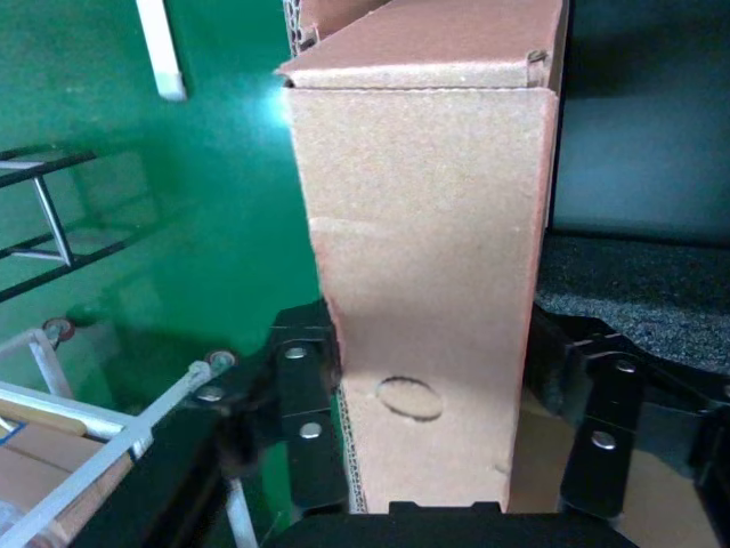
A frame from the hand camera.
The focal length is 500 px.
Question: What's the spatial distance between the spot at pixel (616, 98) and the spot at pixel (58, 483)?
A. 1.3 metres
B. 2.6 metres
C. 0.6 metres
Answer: A

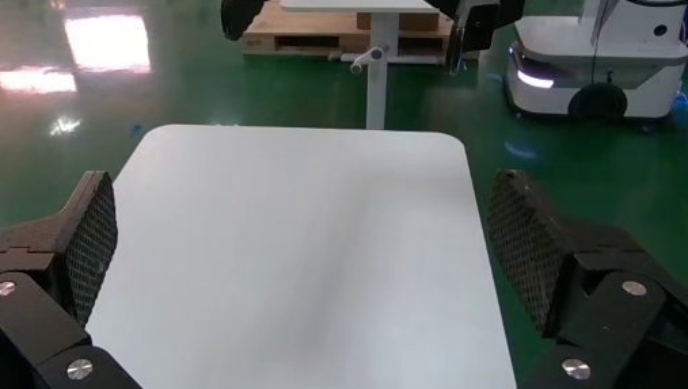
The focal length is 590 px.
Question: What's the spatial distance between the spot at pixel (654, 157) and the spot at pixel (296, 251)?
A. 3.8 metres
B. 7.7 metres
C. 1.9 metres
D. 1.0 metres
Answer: C

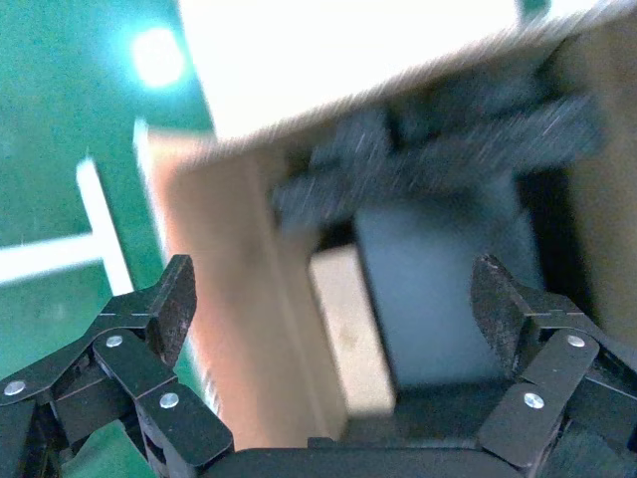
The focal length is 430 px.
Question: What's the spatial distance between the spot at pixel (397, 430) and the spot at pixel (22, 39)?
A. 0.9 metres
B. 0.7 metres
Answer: A

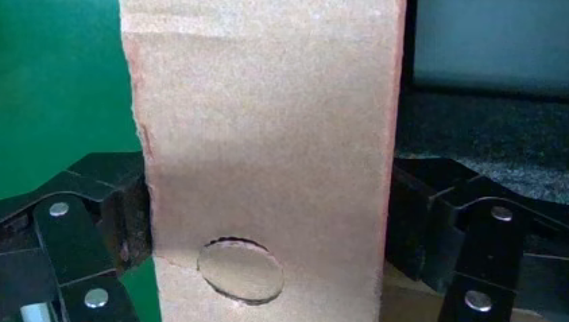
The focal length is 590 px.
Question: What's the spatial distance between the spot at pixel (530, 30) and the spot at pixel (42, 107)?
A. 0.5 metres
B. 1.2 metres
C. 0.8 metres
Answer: B

